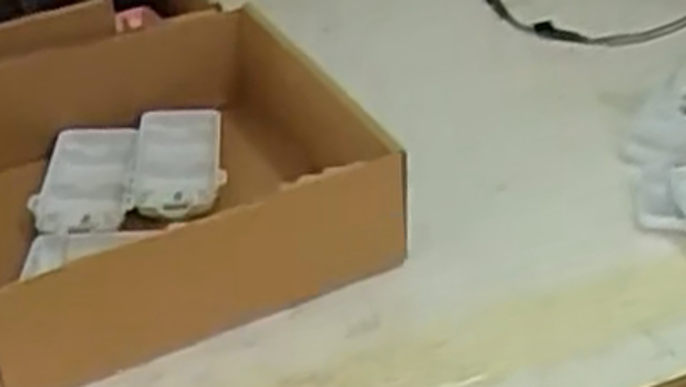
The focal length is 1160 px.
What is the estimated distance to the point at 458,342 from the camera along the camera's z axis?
21.51 inches

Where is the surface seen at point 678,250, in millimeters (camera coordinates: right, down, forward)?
(171, 29, 582)

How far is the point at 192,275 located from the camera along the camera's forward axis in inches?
20.74

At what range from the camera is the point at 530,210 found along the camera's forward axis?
2.078 feet

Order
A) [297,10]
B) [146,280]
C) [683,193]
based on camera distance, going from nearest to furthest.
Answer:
[146,280] < [683,193] < [297,10]

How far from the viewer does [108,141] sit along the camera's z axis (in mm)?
659

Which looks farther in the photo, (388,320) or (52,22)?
(52,22)

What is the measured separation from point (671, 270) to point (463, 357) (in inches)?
4.80

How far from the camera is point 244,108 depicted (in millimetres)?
671

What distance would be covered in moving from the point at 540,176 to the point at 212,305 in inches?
8.42

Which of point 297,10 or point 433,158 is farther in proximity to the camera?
point 297,10

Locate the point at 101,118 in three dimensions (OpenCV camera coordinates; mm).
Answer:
(-135, -42, 660)

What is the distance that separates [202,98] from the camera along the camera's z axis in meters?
0.667

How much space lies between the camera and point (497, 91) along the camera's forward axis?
2.377ft

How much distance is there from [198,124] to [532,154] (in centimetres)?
19.3

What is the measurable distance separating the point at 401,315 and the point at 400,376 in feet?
0.135

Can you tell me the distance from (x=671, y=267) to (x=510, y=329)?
0.307 ft

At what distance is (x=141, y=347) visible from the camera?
1.766 feet

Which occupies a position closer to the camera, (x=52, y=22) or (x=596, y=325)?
(x=596, y=325)

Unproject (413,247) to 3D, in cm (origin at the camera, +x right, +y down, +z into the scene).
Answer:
(3.6, 2.8, 60.0)

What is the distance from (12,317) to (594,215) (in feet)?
1.000

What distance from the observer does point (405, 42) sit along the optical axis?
2.566 feet

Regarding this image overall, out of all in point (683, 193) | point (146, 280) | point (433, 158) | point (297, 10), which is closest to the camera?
point (146, 280)
